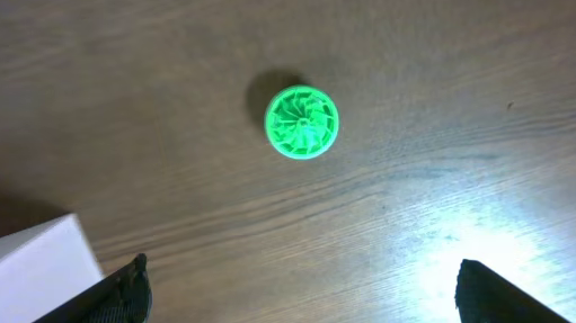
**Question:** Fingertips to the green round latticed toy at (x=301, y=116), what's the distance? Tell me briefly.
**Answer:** I estimate 17.0 centimetres.

